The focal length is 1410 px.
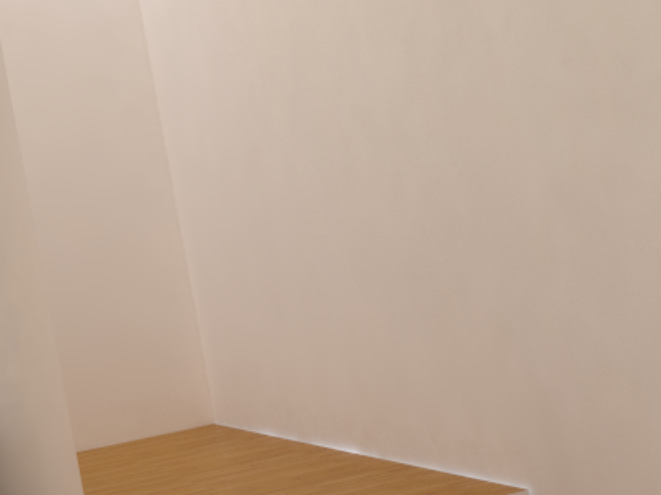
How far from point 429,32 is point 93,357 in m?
3.73

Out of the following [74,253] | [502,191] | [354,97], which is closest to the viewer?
[502,191]

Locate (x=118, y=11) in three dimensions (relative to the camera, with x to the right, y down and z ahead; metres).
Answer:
(-1.20, -1.34, 8.00)

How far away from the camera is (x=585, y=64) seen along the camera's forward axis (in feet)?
12.9

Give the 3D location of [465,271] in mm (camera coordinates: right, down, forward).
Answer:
(442, 81, 4784)

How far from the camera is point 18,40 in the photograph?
25.5ft

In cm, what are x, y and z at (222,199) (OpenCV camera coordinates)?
(-55, -24, 720)

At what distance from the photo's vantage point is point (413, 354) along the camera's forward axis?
17.4 feet

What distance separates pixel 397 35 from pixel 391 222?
0.71 m

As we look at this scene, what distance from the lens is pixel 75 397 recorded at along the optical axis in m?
7.77

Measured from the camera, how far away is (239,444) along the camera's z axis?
691cm

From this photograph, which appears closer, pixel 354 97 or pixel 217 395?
pixel 354 97

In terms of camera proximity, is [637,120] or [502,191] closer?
[637,120]

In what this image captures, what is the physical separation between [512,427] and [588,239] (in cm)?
87

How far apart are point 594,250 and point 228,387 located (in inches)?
155

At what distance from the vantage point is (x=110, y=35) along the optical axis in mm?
7978

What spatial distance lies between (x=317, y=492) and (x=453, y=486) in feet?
1.82

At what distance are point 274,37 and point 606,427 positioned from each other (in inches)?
103

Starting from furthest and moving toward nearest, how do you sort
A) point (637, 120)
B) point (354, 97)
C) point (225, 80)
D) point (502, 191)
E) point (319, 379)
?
1. point (225, 80)
2. point (319, 379)
3. point (354, 97)
4. point (502, 191)
5. point (637, 120)

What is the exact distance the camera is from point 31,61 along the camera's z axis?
25.6 feet

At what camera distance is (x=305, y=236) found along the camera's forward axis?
615 cm

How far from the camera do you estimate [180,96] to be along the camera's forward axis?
7.58m

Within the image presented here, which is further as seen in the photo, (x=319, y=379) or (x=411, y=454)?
(x=319, y=379)
